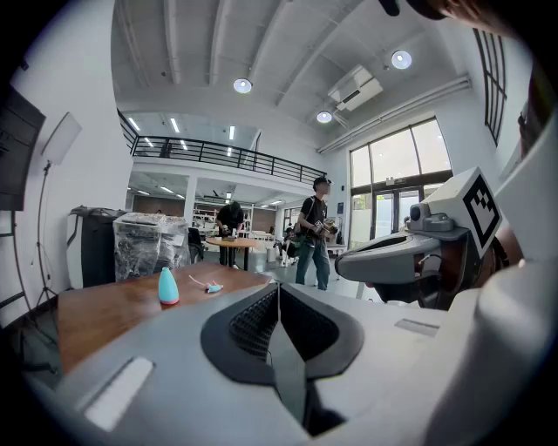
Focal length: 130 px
[INFO] the bottle seen at (167, 287)–the spot at (323, 165) distance: 600 cm.
[INFO] 3D distance between the spot at (202, 122) and the spot at (275, 125): 263 cm.
[INFO] depth to the bottle seen at (167, 287): 37 cm.
[INFO] the spot at (339, 157) z-depth: 467 cm.
[INFO] nearer to lens (the spot at (202, 122) / the spot at (323, 165)): The spot at (202, 122).
[INFO] the spot at (275, 125) depth: 429 cm.
